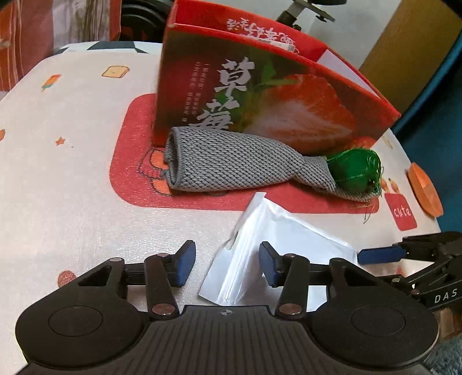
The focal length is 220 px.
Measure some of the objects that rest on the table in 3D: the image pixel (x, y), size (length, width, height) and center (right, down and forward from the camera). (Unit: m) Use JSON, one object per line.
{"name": "gray knitted cloth", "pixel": [197, 159], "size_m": [0.233, 0.057, 0.041], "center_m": [0.053, -0.013, 0.216]}

